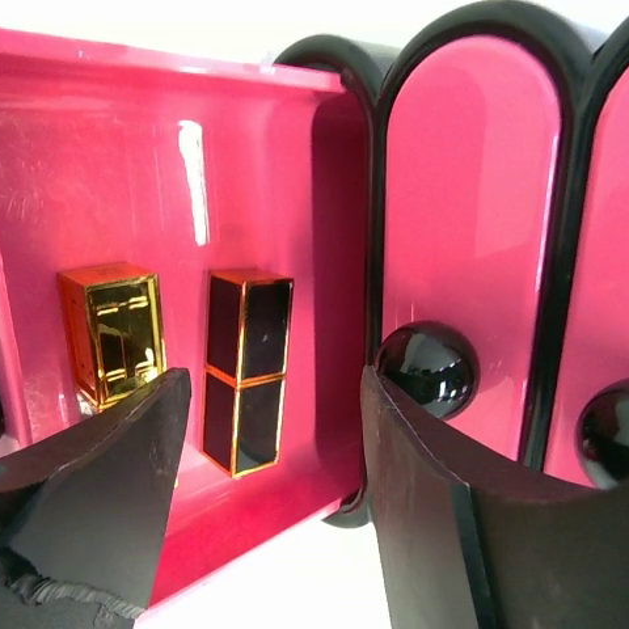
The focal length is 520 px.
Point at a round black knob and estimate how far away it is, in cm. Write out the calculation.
Location: (423, 357)
Endpoints: (393, 332), (472, 395)
Apparent size = √((472 − 393)² + (395 − 332)²) = 101 px
Physical size ≈ 2.8 cm
Distance from the camera = focal length × physical size / apparent size = 520 × 2.8 / 101 = 14.4 cm
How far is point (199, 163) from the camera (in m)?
0.174
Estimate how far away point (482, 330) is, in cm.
14.3
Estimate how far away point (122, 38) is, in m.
0.156
